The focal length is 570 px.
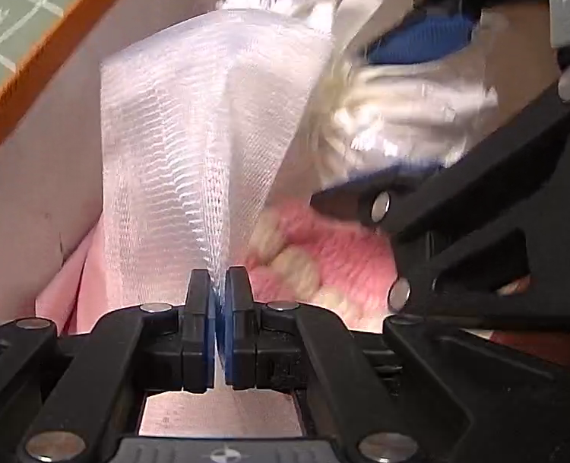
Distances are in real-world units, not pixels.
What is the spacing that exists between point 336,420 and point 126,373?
3.3cm

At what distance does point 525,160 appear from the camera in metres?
0.107

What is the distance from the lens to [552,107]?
100mm

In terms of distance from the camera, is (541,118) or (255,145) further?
(255,145)

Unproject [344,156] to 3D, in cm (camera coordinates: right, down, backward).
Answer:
(1.9, -2.3, -17.6)

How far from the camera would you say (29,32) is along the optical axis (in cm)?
32.9

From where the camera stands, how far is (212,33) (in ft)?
0.540

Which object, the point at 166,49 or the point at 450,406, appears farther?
the point at 166,49

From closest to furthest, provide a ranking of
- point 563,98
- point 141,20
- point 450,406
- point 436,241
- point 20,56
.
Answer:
1. point 450,406
2. point 563,98
3. point 436,241
4. point 141,20
5. point 20,56

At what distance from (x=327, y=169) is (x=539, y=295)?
101 millimetres

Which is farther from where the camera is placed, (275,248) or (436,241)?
(275,248)

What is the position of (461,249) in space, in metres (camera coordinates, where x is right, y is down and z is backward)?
(0.036, 0.004, -0.113)

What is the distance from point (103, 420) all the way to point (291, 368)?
4.6 centimetres

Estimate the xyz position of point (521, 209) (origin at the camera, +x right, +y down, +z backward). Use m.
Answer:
(0.045, -0.003, -0.101)

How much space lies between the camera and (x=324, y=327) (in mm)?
103

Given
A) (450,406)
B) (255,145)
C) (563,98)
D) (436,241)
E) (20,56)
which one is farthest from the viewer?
(20,56)

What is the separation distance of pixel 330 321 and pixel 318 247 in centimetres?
11.3

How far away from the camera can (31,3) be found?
0.343 meters

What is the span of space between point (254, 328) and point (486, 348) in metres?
0.045

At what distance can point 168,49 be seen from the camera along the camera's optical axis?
0.171m

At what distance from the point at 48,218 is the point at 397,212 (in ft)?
0.428

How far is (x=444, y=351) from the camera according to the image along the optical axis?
0.092 m

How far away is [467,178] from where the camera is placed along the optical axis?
0.117 m
